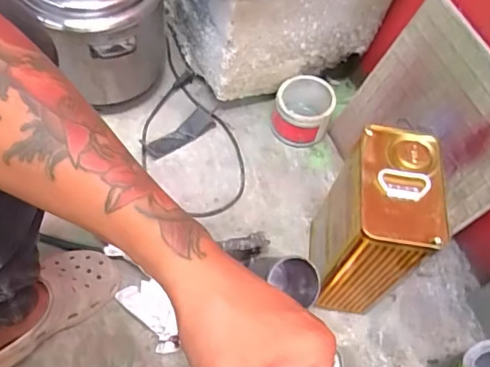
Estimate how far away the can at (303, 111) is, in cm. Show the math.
Edges: (303, 74), (303, 147)
True size ≈ 13.5 cm
Apparent size = 147 - 74 = 73 px
Focal length ≈ 490 px
Distance = focal length · true size / apparent size = 490 · 13.5 / 73 = 90.6 cm
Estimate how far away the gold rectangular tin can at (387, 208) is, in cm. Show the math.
Edges: (366, 126), (366, 312)
True size ≈ 26.8 cm
Apparent size = 312 - 126 = 186 px
Distance = focal length · true size / apparent size = 490 · 26.8 / 186 = 70.6 cm
